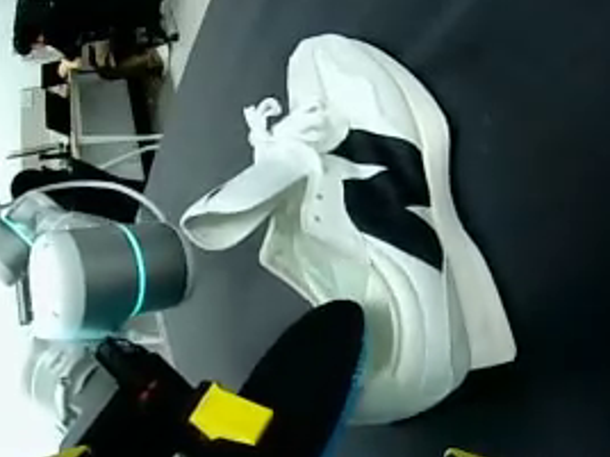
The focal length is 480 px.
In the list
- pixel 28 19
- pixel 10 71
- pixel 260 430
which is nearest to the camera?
pixel 260 430

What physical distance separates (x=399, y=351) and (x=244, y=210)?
0.115 meters

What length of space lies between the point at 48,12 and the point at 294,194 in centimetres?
346.8

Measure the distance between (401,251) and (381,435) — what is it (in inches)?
8.70

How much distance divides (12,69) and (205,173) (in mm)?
3692

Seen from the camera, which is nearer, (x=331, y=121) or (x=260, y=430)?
(x=260, y=430)

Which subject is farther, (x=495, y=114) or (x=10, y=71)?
(x=10, y=71)

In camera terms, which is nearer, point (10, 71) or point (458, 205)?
point (458, 205)

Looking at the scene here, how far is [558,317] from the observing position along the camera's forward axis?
0.250 m

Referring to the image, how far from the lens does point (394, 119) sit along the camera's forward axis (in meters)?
0.306

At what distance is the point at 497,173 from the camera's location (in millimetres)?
283

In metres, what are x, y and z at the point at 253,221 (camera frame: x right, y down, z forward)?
(-0.033, -0.004, 0.307)

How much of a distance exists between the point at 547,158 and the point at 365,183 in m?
0.111

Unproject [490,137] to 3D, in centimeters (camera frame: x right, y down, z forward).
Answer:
(11.7, -5.9, 28.5)

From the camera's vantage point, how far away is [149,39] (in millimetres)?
3292

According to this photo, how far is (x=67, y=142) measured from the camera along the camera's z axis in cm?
314.1

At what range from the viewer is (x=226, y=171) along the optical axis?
2.139 ft

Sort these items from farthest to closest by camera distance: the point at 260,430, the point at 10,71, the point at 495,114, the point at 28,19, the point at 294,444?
the point at 10,71 → the point at 28,19 → the point at 495,114 → the point at 260,430 → the point at 294,444

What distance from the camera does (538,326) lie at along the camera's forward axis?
0.263m

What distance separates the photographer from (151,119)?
144.63 inches

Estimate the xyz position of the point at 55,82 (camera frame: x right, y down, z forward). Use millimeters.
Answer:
(-1922, -1195, 3304)

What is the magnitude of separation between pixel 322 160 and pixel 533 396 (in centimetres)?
20.0

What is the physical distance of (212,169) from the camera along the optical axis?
69.6 cm
